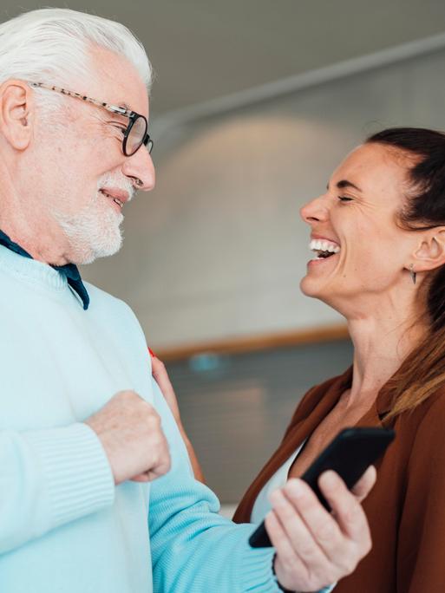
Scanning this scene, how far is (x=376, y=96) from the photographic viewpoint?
4758 millimetres

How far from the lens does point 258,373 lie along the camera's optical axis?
5062 mm

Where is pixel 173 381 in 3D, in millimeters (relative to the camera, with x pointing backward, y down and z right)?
(-5402, 509, -289)

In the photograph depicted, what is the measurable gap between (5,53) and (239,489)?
4.03 meters

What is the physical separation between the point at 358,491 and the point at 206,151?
4508mm

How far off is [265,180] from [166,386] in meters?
3.51

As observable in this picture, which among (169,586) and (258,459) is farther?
(258,459)

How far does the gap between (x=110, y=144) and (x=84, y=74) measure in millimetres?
103

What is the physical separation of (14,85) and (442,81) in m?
3.64

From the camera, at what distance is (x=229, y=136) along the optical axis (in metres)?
5.30

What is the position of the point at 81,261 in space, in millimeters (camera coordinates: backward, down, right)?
(-1336, -52, -208)

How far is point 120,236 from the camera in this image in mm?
1324

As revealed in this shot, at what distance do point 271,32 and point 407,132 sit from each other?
7.82 ft

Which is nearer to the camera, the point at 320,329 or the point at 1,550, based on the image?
the point at 1,550

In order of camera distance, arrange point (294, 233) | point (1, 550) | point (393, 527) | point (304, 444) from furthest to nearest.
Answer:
point (294, 233) → point (304, 444) → point (393, 527) → point (1, 550)

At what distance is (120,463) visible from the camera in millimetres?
1049

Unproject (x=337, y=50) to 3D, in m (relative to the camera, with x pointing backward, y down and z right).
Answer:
(-4.54, -1.23, 0.57)

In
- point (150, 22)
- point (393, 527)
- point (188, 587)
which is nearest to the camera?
point (188, 587)

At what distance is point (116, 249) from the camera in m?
1.34

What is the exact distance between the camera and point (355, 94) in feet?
15.9

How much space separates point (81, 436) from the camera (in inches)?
40.9

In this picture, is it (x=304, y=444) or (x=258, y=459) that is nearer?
(x=304, y=444)

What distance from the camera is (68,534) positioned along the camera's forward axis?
3.61 feet
